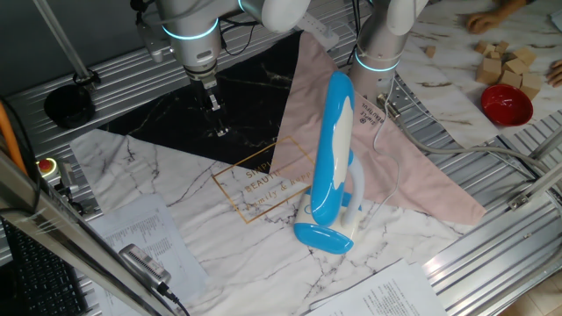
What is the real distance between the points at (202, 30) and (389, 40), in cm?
51.7
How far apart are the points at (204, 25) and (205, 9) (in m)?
0.032
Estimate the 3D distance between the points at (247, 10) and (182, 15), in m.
0.108
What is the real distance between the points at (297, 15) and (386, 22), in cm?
37.4
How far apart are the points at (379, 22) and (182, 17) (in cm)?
52.0
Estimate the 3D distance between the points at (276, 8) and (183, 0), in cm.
14.6
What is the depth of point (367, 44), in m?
1.052
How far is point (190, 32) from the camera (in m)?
0.695
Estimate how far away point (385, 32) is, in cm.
99.3
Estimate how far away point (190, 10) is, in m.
0.657
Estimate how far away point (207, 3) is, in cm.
66.3
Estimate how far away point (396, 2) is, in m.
0.897
